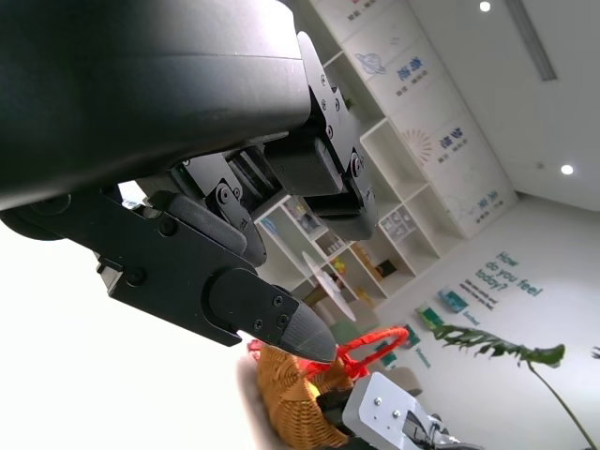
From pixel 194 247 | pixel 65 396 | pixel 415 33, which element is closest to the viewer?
pixel 194 247

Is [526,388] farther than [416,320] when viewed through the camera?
No

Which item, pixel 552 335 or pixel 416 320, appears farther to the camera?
pixel 416 320

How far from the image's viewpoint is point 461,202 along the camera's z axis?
364.5cm

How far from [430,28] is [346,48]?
741mm

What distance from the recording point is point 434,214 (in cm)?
385.9

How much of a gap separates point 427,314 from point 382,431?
321.5 cm

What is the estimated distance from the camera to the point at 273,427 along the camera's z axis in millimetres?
518

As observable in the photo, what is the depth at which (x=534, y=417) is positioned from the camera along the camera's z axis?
217.2 centimetres

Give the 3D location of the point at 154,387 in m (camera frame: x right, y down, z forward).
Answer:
(-0.154, 0.165, 0.375)

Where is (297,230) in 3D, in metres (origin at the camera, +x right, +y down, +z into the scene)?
(-0.075, 0.050, 3.630)

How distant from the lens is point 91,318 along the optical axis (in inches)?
14.40

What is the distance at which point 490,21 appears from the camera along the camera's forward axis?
8.381 feet

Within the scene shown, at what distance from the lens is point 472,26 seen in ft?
8.939

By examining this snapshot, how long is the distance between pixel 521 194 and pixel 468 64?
1474mm

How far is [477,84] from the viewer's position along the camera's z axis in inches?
122.12

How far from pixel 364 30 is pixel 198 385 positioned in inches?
131.35

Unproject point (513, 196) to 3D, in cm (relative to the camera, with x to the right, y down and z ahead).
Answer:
(208.7, -28.8, 370.7)

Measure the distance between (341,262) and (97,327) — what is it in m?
3.585

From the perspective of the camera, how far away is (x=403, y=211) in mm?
3792

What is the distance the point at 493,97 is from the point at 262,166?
81.11 inches

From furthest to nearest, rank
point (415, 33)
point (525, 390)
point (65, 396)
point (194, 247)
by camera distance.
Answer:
1. point (415, 33)
2. point (525, 390)
3. point (65, 396)
4. point (194, 247)

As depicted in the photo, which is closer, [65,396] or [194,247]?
[194,247]
